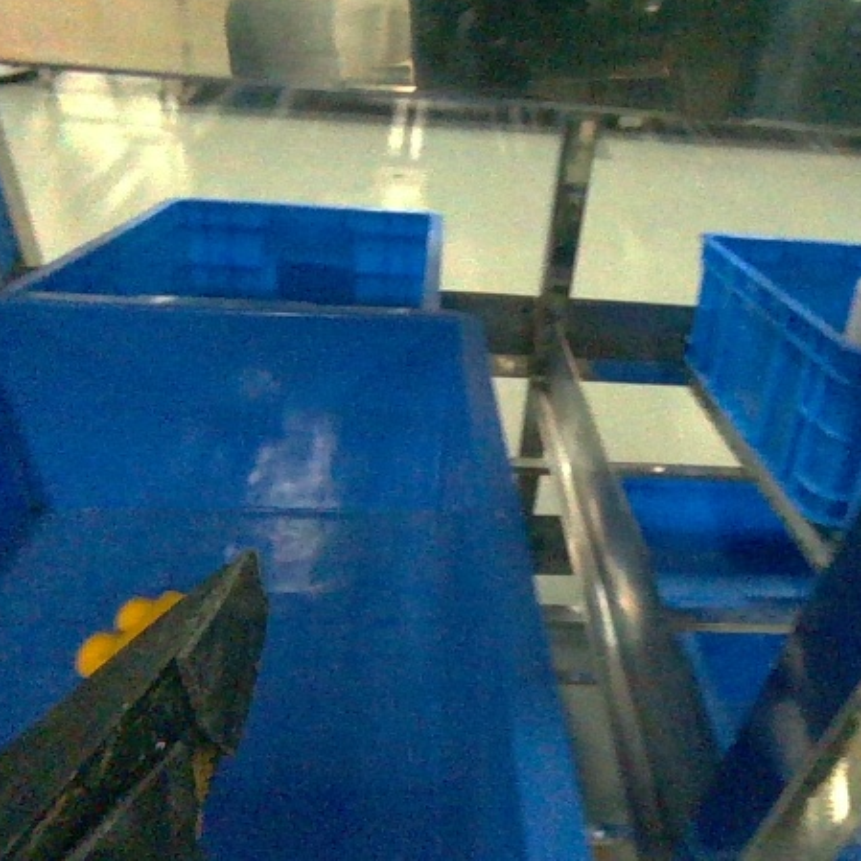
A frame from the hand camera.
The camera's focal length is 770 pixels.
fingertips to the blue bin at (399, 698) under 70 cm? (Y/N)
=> Y
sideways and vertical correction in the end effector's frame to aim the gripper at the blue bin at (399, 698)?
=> 7.4 cm left, 31.3 cm down
